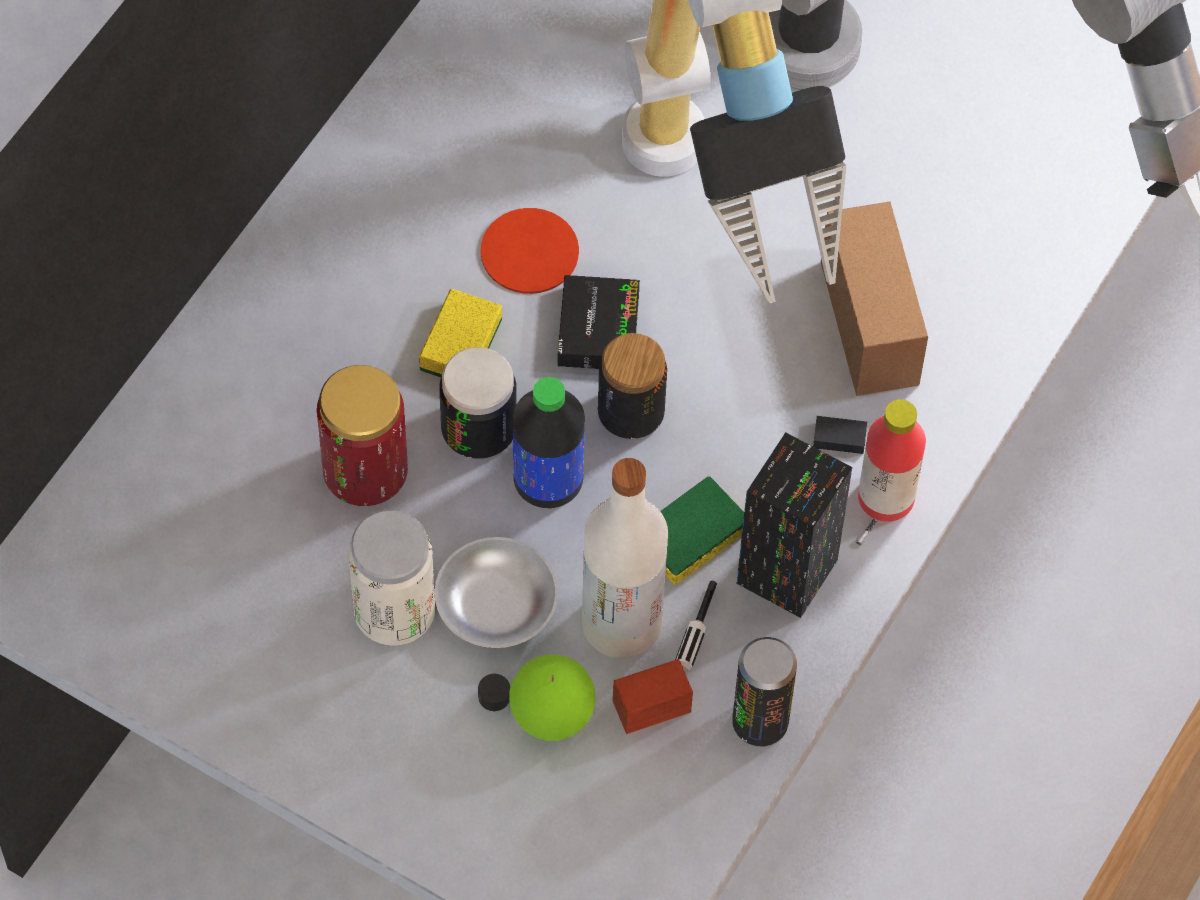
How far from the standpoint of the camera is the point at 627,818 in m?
3.474

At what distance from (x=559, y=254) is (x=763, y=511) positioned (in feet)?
1.478

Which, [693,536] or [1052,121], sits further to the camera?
[1052,121]

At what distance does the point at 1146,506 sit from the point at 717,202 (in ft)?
4.071

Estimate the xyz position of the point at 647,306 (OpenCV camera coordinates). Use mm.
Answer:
(47, -143, 3737)

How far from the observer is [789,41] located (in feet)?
12.598

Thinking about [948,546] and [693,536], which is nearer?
[693,536]

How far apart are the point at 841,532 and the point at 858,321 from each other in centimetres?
21.5

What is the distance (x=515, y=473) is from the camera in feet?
11.846

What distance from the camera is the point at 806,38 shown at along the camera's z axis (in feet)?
12.534

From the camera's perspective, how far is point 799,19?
3797 mm

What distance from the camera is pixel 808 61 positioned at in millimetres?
3839

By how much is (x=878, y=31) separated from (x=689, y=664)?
0.762 metres

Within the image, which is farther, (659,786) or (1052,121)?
(1052,121)

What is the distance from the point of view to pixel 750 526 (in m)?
3.477

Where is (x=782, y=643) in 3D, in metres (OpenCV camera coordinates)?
(0.166, 0.176, 3.414)

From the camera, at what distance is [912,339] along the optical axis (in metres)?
3.613
